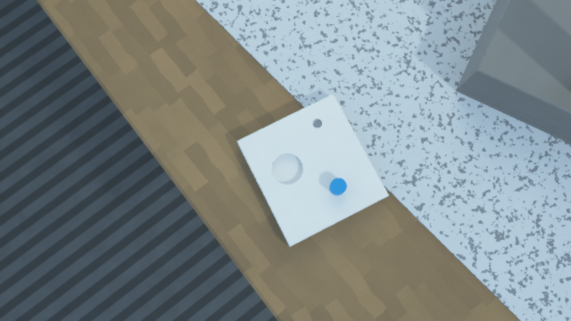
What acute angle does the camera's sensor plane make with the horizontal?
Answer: Approximately 10°.
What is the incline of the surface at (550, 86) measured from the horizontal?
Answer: Approximately 0°.
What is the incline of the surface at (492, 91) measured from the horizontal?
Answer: Approximately 90°.
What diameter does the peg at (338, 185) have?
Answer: Approximately 0.009 metres.
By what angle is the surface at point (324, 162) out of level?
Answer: Approximately 0°.
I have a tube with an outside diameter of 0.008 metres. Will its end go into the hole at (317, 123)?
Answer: No.
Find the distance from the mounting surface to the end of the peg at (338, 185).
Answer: Approximately 0.008 metres.
